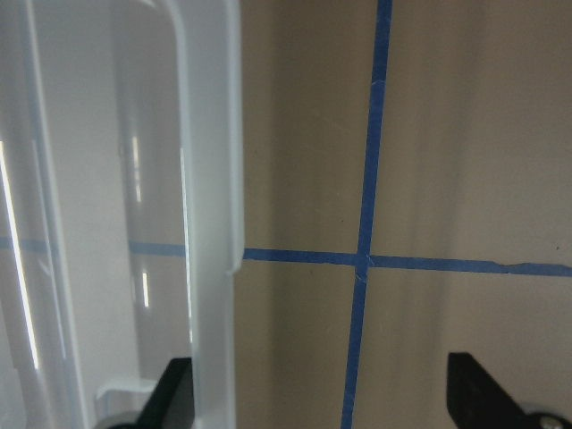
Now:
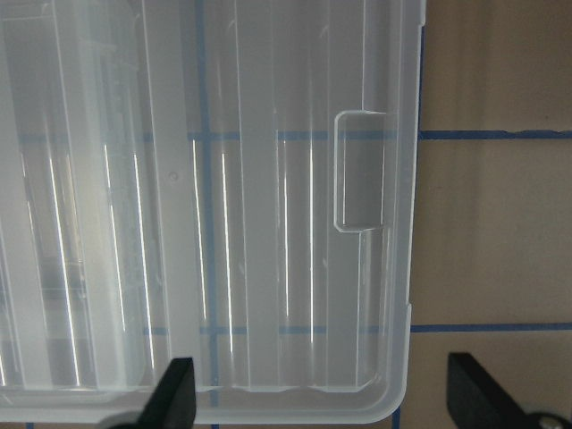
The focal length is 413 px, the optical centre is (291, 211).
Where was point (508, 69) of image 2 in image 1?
[505, 178]
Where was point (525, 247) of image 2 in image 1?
hidden
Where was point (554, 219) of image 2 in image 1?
[555, 379]
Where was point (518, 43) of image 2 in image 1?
[524, 142]
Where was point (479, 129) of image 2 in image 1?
[456, 258]
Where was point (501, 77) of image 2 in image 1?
[494, 189]
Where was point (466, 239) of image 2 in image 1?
[428, 396]
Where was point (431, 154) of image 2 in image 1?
[384, 286]
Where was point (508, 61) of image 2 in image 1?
[506, 167]
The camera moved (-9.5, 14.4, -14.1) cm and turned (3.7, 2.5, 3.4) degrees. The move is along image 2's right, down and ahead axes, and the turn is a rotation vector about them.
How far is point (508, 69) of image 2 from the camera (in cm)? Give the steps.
In image 1: (505, 178)
Lens distortion: small
Without the rotation = (505, 178) rotated by (-3.7, -2.5, -3.4) degrees = (480, 193)
Shift in y = 193 - 69 = 124 px
Pixels from centre = 193 - 211 = -18 px
Depth = (focal length · move down - pixels from centre · move ahead) / shift = (413 · 14.4 - (-18) · (-14.1)) / 124 = (5947.2 - 253.8) / 124 = 5693.4 / 124 = 45.9 cm
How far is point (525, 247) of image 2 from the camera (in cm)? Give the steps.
In image 1: hidden, so can't triangulate
Depth ≈ 50.0 cm
